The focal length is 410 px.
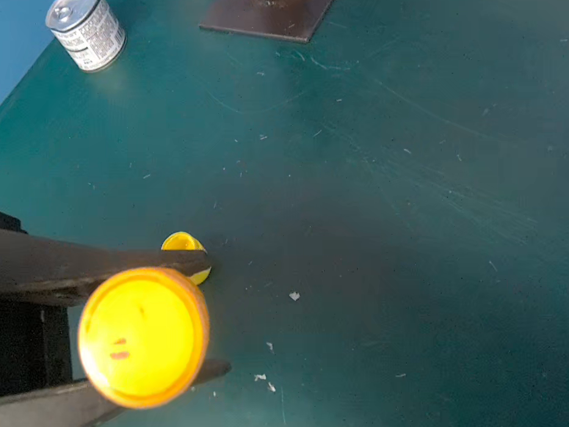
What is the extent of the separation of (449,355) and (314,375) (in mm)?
83

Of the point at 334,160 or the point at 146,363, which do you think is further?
the point at 334,160

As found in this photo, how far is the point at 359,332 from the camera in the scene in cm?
29.1

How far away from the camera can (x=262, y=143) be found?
388mm

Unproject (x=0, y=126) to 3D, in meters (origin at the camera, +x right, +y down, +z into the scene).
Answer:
(-0.384, -0.112, 0.503)

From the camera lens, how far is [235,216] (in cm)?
35.6

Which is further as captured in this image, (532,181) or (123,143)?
(123,143)

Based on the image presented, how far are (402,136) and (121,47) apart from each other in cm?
36.5

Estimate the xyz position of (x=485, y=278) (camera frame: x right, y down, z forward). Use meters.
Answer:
(0.126, 0.041, 0.296)

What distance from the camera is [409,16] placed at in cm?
42.7

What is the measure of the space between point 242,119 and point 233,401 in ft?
0.801

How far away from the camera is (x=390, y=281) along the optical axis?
305 millimetres

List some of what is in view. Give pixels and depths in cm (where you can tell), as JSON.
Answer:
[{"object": "yellow pot", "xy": [182, 242]}, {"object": "lid", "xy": [143, 338], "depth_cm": 9.5}]

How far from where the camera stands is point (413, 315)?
291mm

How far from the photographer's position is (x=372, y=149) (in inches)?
14.24

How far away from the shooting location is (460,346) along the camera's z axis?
27.7 centimetres

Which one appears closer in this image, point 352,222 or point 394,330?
point 394,330

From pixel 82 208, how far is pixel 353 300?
0.281m
